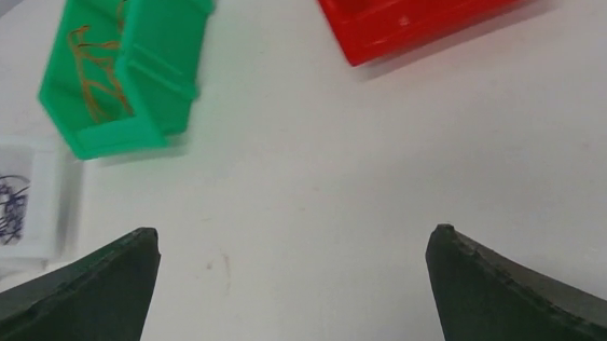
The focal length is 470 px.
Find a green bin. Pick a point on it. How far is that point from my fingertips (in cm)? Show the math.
Where the fingertips would meet: at (288, 230), depth ≈ 14.9 cm
Green bin: at (136, 85), depth ≈ 35.2 cm
Ahead = object depth − fingertip depth = 35.2 − 14.9 = 20.3 cm
Right of the fingertips ≈ -11.6 cm
Down from the fingertips ≈ -8.5 cm
Straight-line distance = √(ahead² + right² + down²) = √(20.3² + (-11.6)² + (-8.5)²) = 24.9 cm
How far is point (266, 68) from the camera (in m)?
0.373
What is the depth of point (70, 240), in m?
0.452
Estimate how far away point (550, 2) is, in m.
0.261
